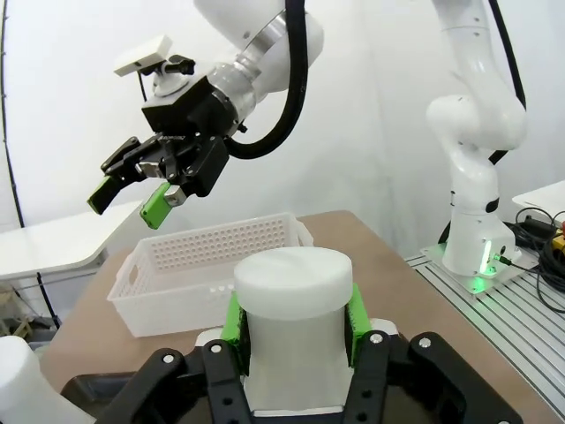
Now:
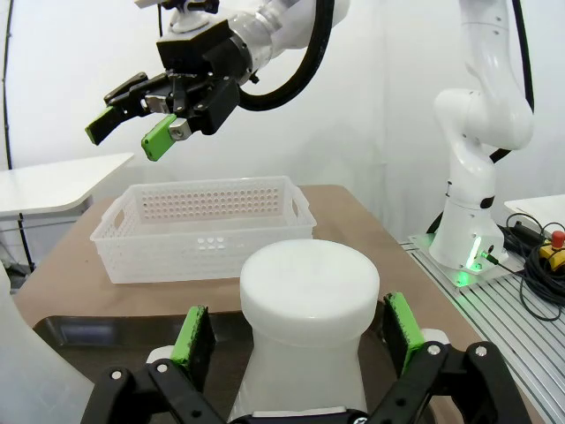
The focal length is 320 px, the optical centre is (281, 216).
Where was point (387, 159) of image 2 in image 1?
[392, 172]
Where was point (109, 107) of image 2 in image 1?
[106, 176]
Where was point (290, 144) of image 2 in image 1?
[294, 172]
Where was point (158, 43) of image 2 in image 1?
[143, 109]
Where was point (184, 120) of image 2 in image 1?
[178, 187]
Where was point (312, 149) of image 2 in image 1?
[316, 174]
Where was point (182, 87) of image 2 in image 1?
[172, 152]
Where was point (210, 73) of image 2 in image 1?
[197, 133]
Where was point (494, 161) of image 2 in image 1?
[494, 162]
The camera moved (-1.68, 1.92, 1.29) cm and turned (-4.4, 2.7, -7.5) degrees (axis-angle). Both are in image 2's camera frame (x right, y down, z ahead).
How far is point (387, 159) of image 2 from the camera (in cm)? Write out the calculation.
Match in image 1: (392, 172)
Lens distortion: small
Corrected for the turn = (392, 172) rotated by (4.4, -2.7, 7.5) degrees = (383, 162)
Shift in x = 383 - 387 = -4 px, too small to triangulate
Depth by eye ≈ 153.9 cm
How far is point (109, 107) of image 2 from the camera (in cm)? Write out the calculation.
Match in image 1: (106, 176)
Lens distortion: too large to triangulate
Depth by eye ≈ 28.1 cm
